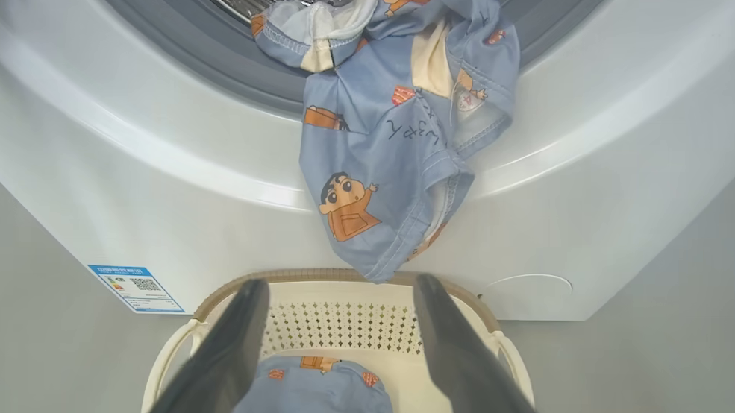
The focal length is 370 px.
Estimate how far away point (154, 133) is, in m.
0.264
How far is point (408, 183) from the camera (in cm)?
22.8
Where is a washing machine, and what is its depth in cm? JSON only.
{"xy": [134, 104], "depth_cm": 24.6}
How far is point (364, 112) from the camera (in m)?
0.226
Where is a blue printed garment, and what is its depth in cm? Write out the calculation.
Position in the image: (410, 51)
Endpoints: (301, 153), (517, 73)
Apparent size = √((517 - 301)² + (153 - 73)²) = 230 px
Actual size ≈ 13.6 cm
Distance from the camera = focal length · actual size / apparent size = 370 · 13.6 / 230 = 21.9 cm
